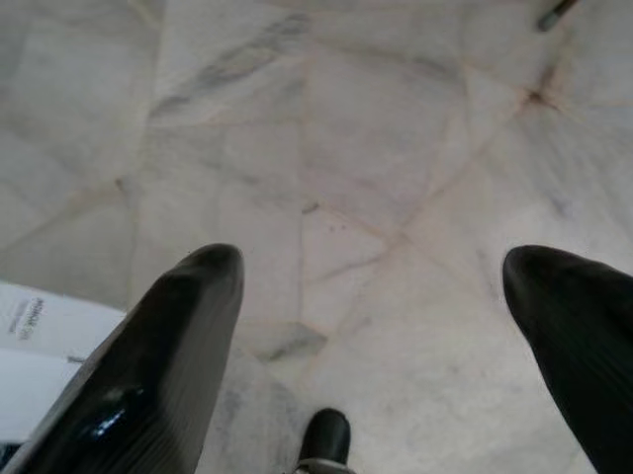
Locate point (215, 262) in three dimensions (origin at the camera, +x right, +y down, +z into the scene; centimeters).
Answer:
(-2.1, 0.7, 8.5)

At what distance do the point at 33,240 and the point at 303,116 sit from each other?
61.1 cm

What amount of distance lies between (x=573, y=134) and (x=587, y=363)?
814 mm

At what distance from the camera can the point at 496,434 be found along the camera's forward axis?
1.990 feet

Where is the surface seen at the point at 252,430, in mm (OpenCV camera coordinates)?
(-95, 318, 628)

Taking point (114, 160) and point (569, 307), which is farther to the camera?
point (114, 160)

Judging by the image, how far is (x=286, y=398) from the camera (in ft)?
2.083

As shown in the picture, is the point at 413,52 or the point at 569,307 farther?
the point at 413,52

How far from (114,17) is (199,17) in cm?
19.0

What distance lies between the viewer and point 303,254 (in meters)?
0.691

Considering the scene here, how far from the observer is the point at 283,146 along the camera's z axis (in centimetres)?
76.1

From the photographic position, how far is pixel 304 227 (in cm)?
70.3

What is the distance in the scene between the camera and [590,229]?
0.669 meters

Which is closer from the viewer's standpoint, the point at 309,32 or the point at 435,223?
the point at 435,223

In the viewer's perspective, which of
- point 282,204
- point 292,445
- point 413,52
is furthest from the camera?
point 413,52

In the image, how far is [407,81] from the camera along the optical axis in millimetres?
804

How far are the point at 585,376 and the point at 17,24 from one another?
3.868 ft

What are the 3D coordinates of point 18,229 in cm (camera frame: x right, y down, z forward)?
(-61.3, 0.1, 83.2)

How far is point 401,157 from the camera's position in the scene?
729mm

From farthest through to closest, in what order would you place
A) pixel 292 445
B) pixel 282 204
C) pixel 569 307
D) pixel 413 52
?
pixel 413 52 > pixel 282 204 > pixel 292 445 > pixel 569 307

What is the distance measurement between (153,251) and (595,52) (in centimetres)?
96.4

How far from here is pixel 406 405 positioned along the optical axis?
2.043ft

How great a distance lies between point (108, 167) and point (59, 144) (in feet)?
0.415
